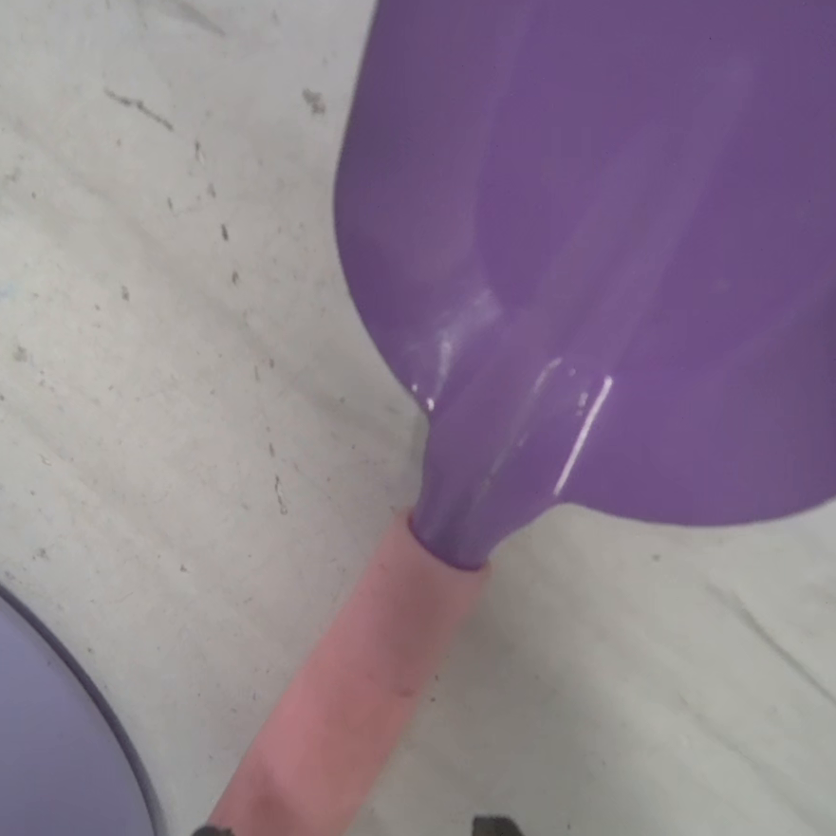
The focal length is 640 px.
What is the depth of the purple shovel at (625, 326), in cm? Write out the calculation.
Real size ≈ 7.8 cm
Edge pixels: (374, 9), (777, 517)
Size in pixels = √((777 - 374)² + (517 - 9)²) = 648 px
Depth = focal length × real size / size in pixels = 640 × 7.8 / 648 = 7.7 cm
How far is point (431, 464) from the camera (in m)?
0.096
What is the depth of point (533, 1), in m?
0.072
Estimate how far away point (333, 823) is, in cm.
11.5
